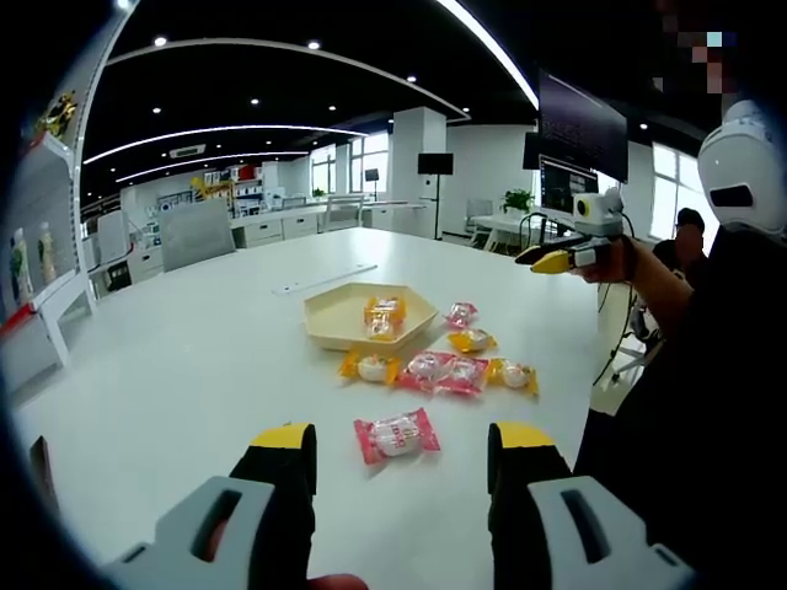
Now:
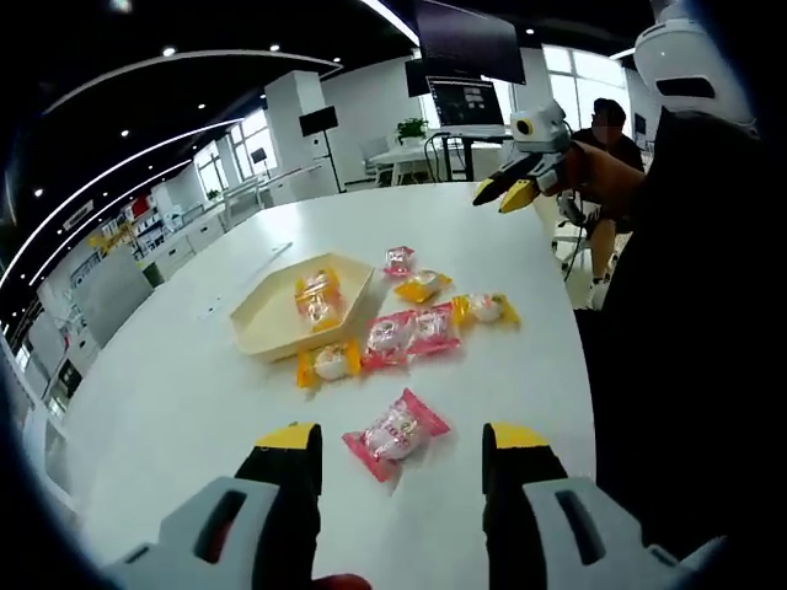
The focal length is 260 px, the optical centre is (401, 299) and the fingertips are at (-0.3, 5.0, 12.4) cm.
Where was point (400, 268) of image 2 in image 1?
[459, 320]
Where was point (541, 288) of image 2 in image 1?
[571, 378]
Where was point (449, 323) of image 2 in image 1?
[480, 375]
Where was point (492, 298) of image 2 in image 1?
[523, 368]
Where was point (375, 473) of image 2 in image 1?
[365, 456]
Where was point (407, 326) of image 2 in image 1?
[446, 366]
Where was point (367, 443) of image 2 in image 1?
[371, 431]
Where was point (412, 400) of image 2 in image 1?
[423, 417]
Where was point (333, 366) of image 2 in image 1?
[374, 370]
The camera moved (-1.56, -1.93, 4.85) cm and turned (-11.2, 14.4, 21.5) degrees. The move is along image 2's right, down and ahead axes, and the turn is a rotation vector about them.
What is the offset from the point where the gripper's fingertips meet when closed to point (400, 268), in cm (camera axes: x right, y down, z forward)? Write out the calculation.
In image 1: (459, 320)
Lens distortion: too large to triangulate
Depth ≈ 37.0 cm
Right of the camera = (x − centre x) × depth ÷ focal length = (400 − 401) × 37.0 ÷ 260 = -0.1 cm
Down from the camera = (y − centre y) × depth ÷ focal length = (268 − 299) × 37.0 ÷ 260 = -4.4 cm
From the fingertips = (right, down, depth) − fingertips = (-0.1, -4.4, 37.0) − (-0.3, 5.0, 12.4) = (0.2, -9.4, 24.6) cm
Is that point where the fingertips would close? no
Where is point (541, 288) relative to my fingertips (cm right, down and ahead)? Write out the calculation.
In image 1: (571, 378)
Lens distortion: too large to triangulate
Depth ≈ 29.7 cm
Right of the camera ≈ 17.9 cm
Down from the camera ≈ -1.5 cm
From the fingertips = (right, down, depth) − fingertips = (17.9, -1.5, 29.7) − (-0.3, 5.0, 12.4) = (18.2, -6.5, 17.3) cm
Is that point where the fingertips would close? no
